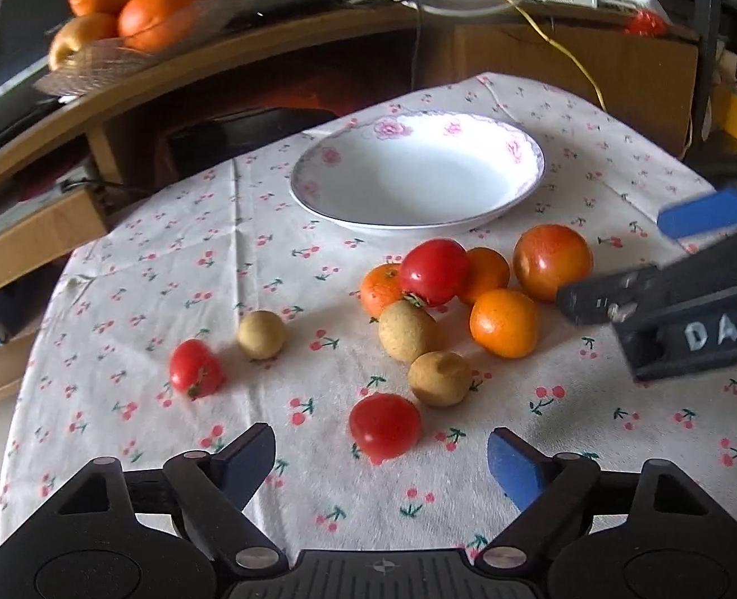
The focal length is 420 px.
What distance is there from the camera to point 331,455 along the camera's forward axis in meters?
0.17

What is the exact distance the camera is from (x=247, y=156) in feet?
1.36

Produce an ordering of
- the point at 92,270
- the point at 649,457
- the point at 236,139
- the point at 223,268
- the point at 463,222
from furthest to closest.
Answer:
the point at 236,139 > the point at 92,270 > the point at 223,268 > the point at 463,222 > the point at 649,457

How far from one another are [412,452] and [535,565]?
115 mm

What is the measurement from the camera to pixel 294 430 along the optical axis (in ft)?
0.60

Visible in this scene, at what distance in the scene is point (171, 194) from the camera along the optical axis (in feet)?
1.28

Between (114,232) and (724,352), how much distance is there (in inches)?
17.99

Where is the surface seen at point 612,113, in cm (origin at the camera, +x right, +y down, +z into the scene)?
(33.7, -27.1, 47.7)

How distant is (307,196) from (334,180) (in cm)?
4.4

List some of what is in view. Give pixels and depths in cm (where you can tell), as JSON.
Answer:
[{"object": "small red tomato", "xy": [384, 425], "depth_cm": 15.8}, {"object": "cherry-print tabletop", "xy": [636, 462]}, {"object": "white floral bowl", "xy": [525, 151], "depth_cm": 28.4}]

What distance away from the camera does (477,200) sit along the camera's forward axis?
0.28 meters

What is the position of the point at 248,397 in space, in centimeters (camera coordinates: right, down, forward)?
(-6.0, 4.8, 20.0)

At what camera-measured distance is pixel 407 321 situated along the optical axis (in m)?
0.19

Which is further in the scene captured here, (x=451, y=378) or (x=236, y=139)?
(x=236, y=139)

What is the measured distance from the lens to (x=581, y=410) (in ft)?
0.55

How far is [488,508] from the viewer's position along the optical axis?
0.475 ft

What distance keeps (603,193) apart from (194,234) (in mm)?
328

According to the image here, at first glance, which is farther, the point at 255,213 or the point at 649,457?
the point at 255,213
